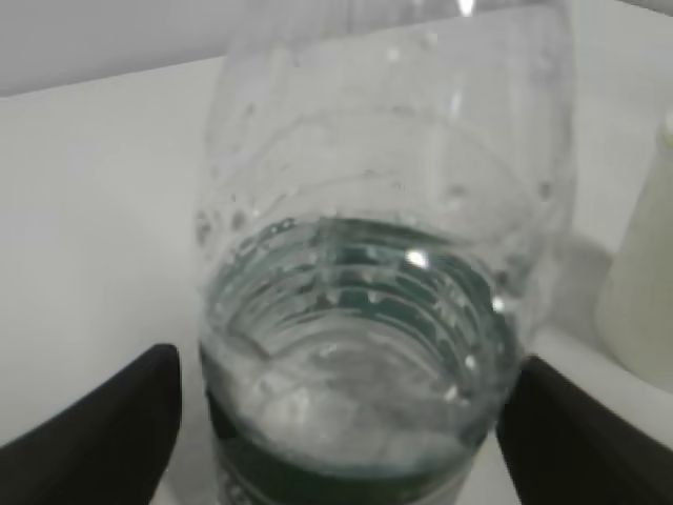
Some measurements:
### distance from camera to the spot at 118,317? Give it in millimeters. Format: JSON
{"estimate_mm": 192}

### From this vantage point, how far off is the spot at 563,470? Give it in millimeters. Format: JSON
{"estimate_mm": 92}

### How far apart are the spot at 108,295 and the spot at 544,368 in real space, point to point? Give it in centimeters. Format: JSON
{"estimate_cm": 16.0}

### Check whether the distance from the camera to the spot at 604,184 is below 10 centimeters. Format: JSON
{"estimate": false}

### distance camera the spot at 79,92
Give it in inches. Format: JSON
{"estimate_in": 12.7}

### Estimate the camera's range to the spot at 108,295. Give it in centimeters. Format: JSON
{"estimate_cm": 19.9}

